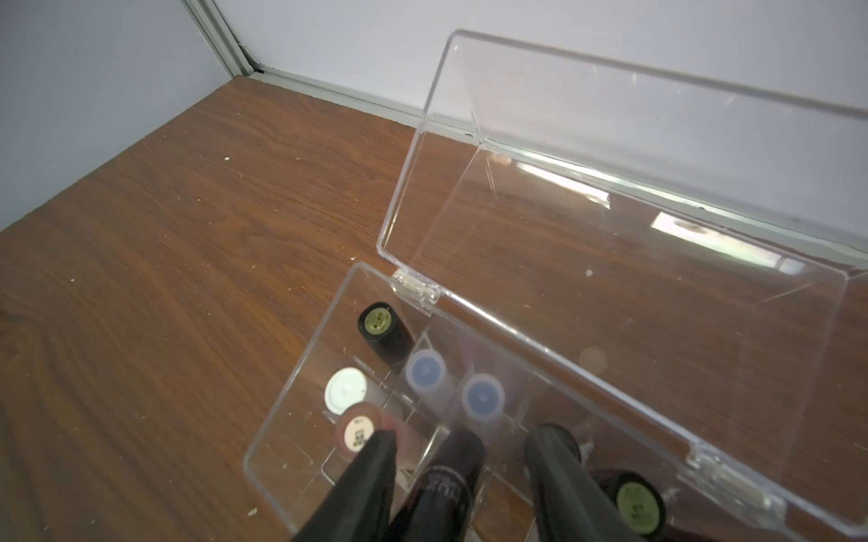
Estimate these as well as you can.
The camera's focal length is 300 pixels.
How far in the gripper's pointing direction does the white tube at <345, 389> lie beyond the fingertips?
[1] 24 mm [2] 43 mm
2
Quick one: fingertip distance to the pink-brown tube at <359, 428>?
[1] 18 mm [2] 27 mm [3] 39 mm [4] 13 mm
3
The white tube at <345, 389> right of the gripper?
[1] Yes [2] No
2
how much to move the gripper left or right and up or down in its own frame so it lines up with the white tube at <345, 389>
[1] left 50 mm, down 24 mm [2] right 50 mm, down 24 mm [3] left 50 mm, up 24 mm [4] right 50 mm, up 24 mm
1
